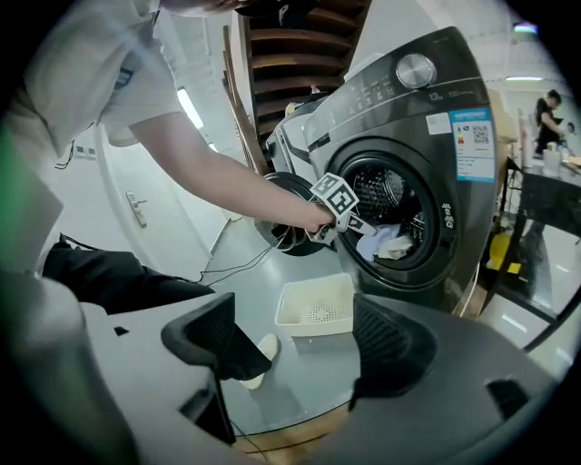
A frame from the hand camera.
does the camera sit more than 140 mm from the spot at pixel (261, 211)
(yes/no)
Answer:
yes
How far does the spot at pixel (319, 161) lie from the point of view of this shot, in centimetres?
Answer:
50.5 cm
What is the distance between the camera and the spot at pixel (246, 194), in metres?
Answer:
0.244 m
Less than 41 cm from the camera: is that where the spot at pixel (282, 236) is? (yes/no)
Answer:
no
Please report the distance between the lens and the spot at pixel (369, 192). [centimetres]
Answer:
62.3 cm
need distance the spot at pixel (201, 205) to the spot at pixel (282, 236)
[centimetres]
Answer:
251.1 cm
